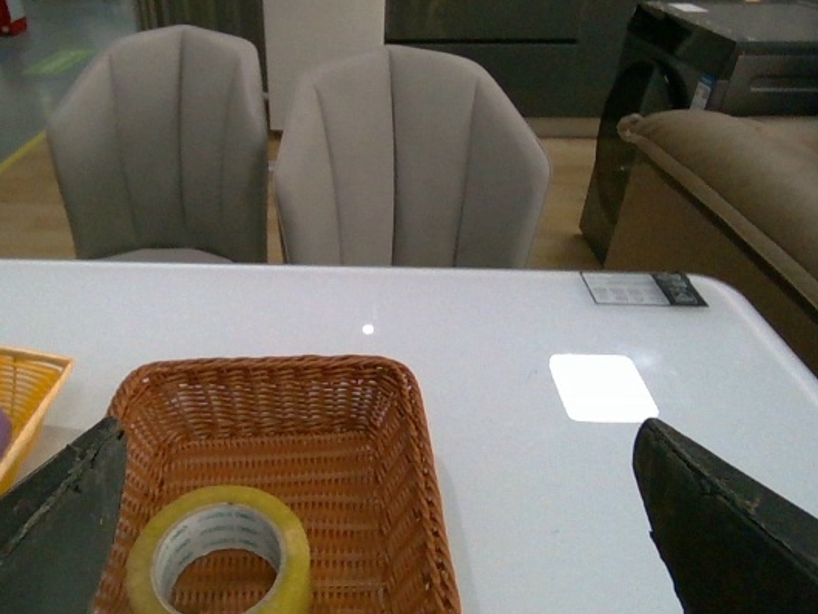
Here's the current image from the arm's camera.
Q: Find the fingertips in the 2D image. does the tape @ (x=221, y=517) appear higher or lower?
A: Lower.
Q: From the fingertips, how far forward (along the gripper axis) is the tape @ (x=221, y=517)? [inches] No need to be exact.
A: Approx. 8 in.
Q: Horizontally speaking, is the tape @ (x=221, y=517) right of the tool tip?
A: No.
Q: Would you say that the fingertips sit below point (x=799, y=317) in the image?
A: Yes.
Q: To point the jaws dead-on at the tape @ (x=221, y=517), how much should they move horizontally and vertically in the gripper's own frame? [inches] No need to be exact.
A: Left: 3 in, then down: 10 in.
